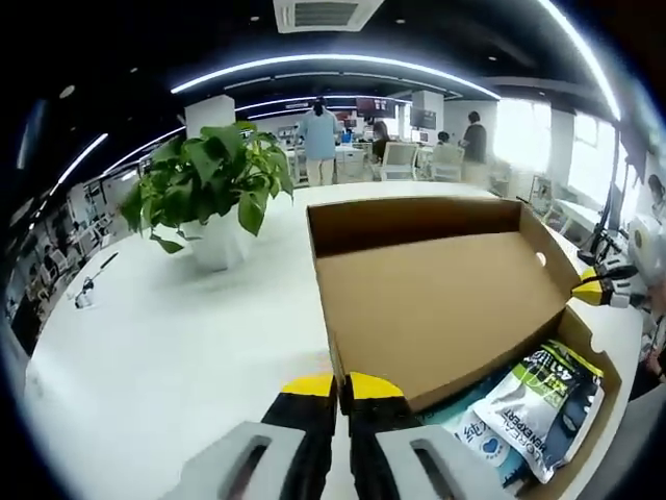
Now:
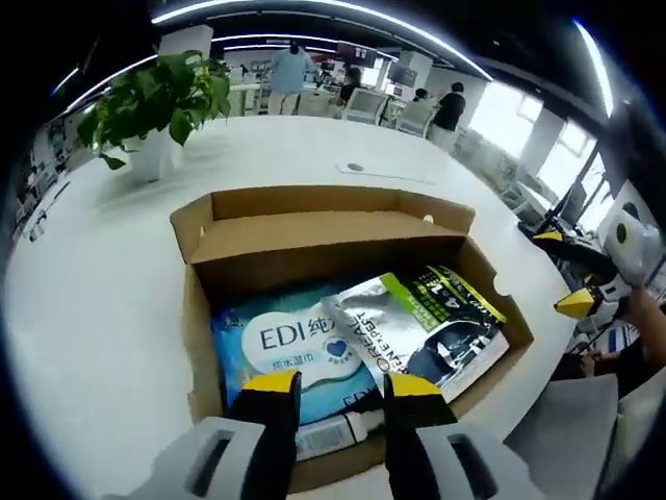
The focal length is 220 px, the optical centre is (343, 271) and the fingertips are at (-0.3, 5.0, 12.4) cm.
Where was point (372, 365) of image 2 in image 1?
[521, 449]
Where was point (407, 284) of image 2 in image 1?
[533, 371]
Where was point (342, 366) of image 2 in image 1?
[496, 458]
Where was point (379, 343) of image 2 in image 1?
[524, 431]
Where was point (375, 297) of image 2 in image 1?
[514, 392]
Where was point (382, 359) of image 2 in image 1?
[529, 444]
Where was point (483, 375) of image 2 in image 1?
[590, 428]
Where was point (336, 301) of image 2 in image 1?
[484, 405]
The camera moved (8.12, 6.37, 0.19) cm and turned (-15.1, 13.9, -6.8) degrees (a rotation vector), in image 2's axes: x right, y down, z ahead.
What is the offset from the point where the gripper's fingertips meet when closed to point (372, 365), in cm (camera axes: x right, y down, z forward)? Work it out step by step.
Match in image 1: (521, 449)
Lens distortion: too large to triangulate
Estimated depth: about 14.6 cm
Right of the camera: about 2.0 cm
Down from the camera: about 6.6 cm
Offset = (right, down, depth) - fingertips = (2.0, 6.6, 14.6) - (-0.3, 5.0, 12.4) = (2.3, 1.6, 2.2) cm
Between the fingers? no
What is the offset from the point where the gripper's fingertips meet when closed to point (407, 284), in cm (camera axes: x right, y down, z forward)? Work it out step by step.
Match in image 1: (533, 371)
Lens distortion: too large to triangulate
Estimated depth: about 21.0 cm
Right of the camera: about 6.3 cm
Down from the camera: about 1.3 cm
Offset = (right, down, depth) - fingertips = (6.3, 1.3, 21.0) - (-0.3, 5.0, 12.4) = (6.6, -3.7, 8.6) cm
Between the fingers? no
